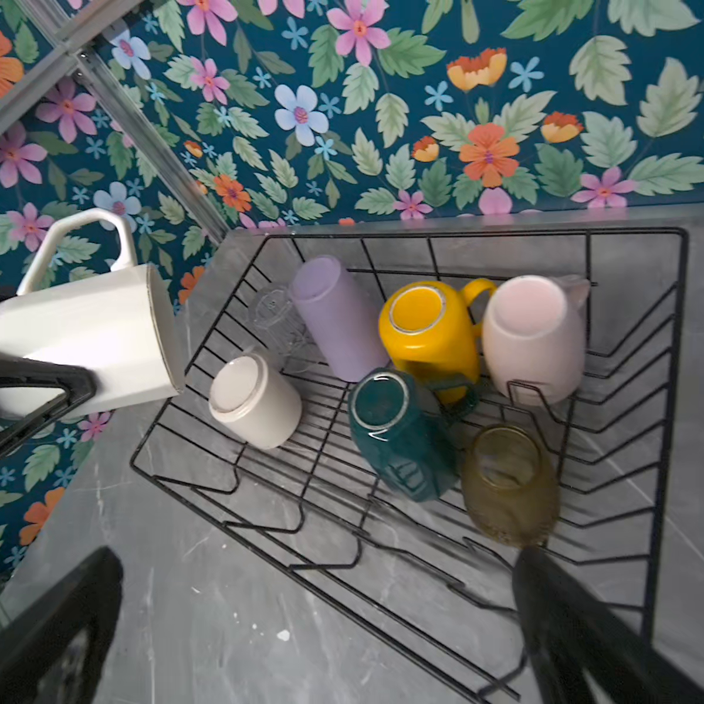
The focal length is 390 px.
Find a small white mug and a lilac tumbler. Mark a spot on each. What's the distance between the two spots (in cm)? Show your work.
Small white mug: at (253, 399), depth ≈ 42.4 cm
Lilac tumbler: at (332, 317), depth ≈ 39.7 cm
Offset across the image ≈ 11.7 cm
Depth offset = 42.4 - 39.7 = 2.7 cm
Straight-line distance = sqrt(offset across the image^2 + depth offset^2) = sqrt(11.7^2 + 2.7^2) = 12.0 cm
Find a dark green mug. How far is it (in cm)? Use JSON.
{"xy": [399, 433], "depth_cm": 29.2}
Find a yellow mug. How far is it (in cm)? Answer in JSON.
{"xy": [425, 329], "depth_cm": 33.9}
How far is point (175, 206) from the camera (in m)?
0.854
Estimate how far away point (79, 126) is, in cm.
69.1
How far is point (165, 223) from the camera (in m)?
0.841
